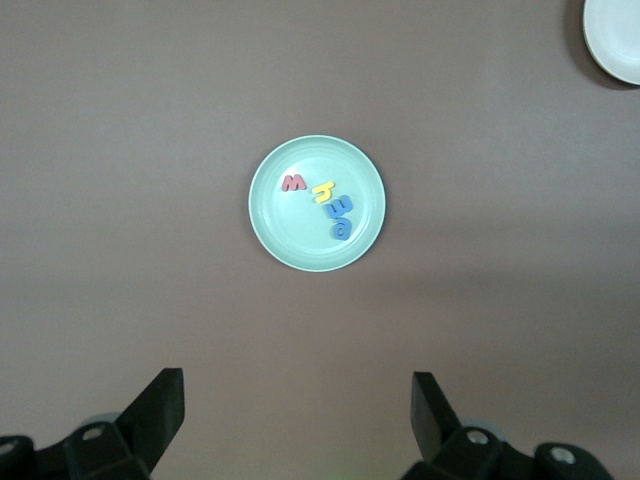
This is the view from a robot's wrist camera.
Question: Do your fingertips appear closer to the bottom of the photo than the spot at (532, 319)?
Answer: Yes.

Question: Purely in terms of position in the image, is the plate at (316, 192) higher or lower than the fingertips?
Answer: Higher.

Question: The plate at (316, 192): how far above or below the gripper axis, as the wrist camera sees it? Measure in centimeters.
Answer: Up by 10.3 cm.

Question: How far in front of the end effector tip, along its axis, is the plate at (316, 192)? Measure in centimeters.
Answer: 42.9 cm.

